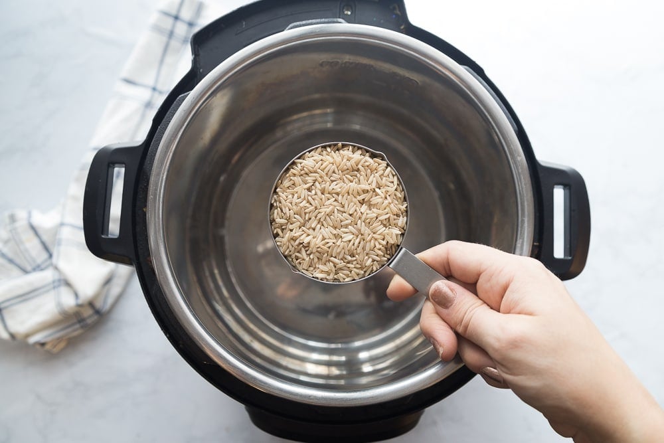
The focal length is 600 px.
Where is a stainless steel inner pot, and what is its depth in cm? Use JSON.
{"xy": [248, 164], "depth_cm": 44.9}
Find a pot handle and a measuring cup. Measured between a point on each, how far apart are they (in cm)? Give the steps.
Pot handle: at (101, 202), depth ≈ 36.2 cm
Measuring cup: at (400, 256), depth ≈ 33.9 cm
Offset across the image ≈ 18.0 cm
Depth offset = 36.2 − 33.9 = 2.3 cm
Straight-line distance = √(offset across the image² + depth offset²) = √(18.0² + 2.3²) = 18.1 cm
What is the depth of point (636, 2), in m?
0.483
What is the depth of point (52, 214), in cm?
46.1
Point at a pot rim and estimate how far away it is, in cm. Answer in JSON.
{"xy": [189, 116], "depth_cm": 34.8}
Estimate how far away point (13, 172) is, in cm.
47.4
